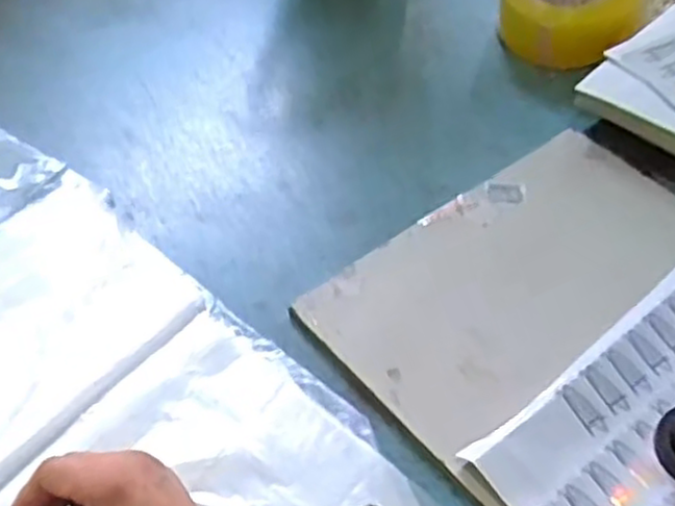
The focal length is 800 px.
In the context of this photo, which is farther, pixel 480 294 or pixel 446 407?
pixel 480 294

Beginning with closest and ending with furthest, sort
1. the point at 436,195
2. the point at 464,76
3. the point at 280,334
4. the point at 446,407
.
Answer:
the point at 446,407 < the point at 280,334 < the point at 436,195 < the point at 464,76

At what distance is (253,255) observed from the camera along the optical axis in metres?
0.600

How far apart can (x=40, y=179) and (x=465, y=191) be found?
334mm

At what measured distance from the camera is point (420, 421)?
49.6cm

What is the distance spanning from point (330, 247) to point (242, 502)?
0.213m

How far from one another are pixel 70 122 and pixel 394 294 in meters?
0.327

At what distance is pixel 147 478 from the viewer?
422 millimetres

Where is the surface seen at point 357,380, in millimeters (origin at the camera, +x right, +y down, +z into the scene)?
(13, 85, 521)

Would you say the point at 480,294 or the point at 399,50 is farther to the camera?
the point at 399,50

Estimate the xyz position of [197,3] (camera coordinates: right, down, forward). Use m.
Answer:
(-0.138, -0.243, 0.796)

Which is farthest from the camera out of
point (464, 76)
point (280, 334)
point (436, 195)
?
point (464, 76)

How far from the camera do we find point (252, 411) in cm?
51.2

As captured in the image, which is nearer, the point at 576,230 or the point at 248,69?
the point at 576,230

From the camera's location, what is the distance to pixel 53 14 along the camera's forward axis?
785 millimetres

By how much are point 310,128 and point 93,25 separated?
0.836ft

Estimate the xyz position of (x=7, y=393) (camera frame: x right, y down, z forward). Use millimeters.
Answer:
(-215, 92, 510)

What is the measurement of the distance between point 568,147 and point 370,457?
0.314 metres

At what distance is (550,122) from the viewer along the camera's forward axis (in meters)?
0.681

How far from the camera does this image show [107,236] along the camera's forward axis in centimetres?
59.0

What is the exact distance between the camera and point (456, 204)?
0.616 metres

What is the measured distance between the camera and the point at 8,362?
0.523m

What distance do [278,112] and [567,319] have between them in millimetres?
307
